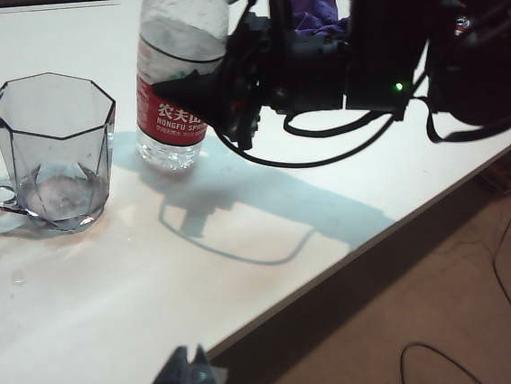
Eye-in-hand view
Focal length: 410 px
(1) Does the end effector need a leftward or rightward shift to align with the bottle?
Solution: Left.
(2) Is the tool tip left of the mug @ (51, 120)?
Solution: No.
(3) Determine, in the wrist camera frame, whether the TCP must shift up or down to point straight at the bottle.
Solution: Up.
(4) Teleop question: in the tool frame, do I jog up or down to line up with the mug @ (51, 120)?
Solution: Down.
